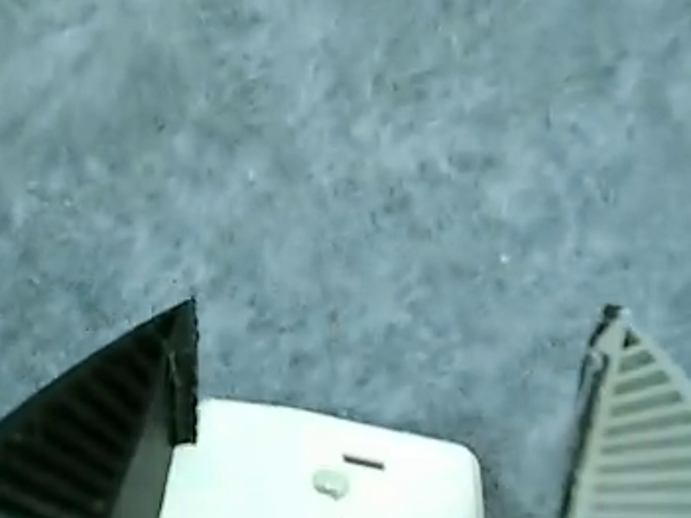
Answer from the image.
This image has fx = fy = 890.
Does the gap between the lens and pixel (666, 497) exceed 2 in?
Yes.
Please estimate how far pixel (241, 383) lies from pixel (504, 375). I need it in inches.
1.8 in.
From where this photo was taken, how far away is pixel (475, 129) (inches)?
5.6 in.
